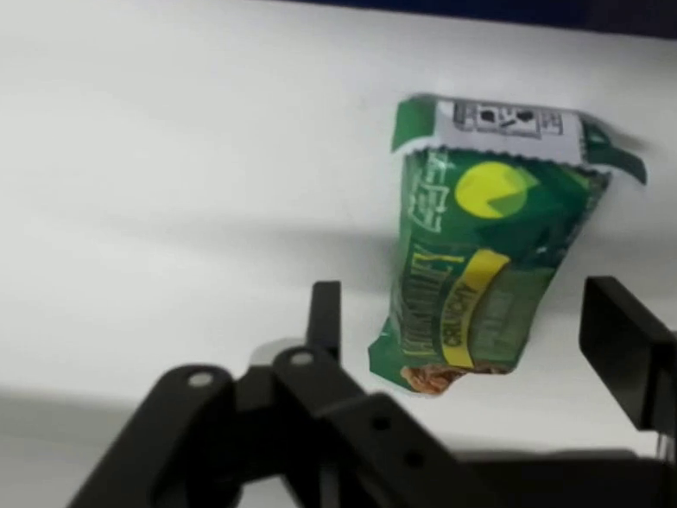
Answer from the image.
distance from the surface at (195, 379) to the surface at (486, 168): 6.9 centimetres
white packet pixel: White packet not found
distance the surface at (570, 331) to the packet located at (480, 244): 9.3 centimetres
